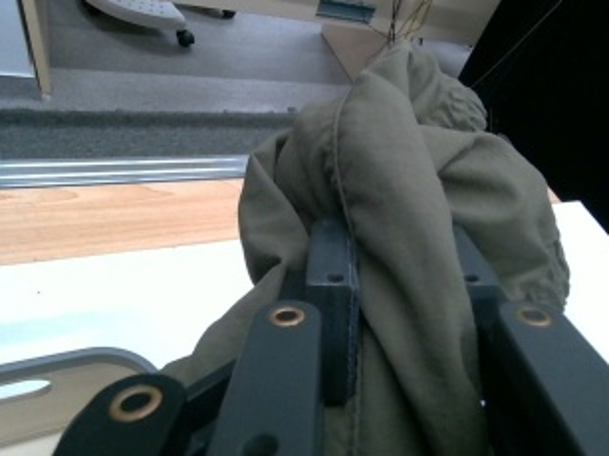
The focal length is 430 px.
**Question:** Between pixel (459, 221) and pixel (280, 64), which is nearer the lens?
**Answer:** Pixel (459, 221).

**Question:** For this image, determine the depth of pixel (364, 411). I need it in centimetres.
**Answer:** 7.5cm.

**Question:** how far apart pixel (459, 221) and pixel (280, 64)
I need it in centimetres.
**Answer:** 182.6cm.

